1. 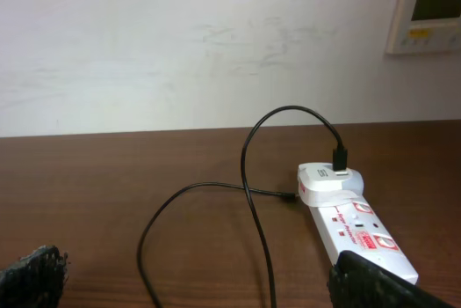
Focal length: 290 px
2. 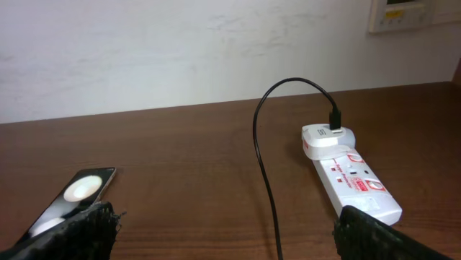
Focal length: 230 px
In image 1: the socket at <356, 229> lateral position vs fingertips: 16.6 cm to the right
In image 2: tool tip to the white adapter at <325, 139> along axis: 22.6 cm
